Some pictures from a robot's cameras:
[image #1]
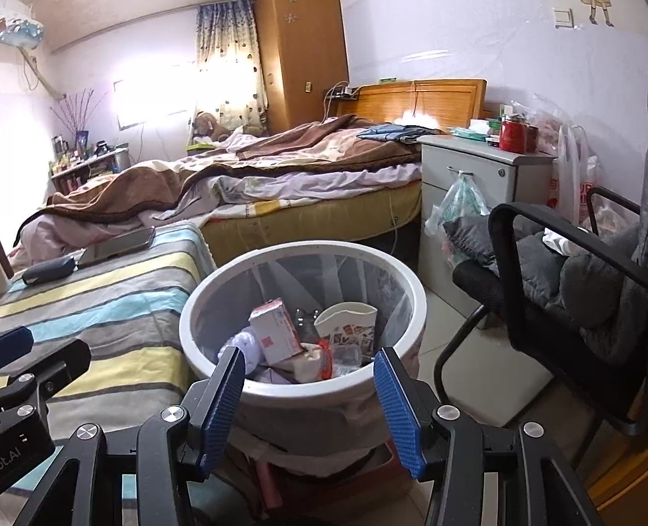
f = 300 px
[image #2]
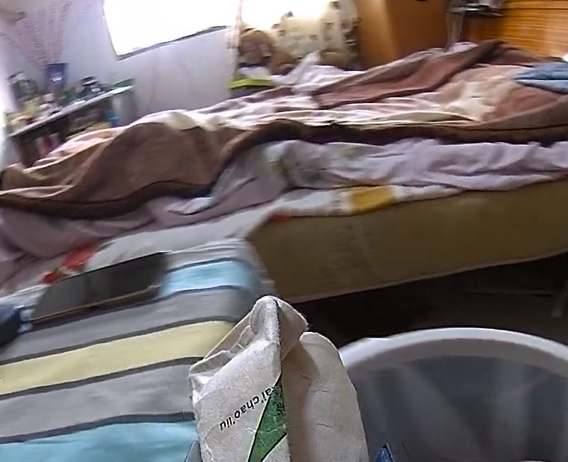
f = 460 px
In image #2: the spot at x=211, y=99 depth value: 282.5 centimetres
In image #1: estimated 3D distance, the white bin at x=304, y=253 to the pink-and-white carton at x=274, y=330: 13.5 centimetres
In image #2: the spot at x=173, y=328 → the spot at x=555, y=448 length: 29.0 centimetres
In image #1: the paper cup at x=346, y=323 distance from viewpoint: 36.6 centimetres
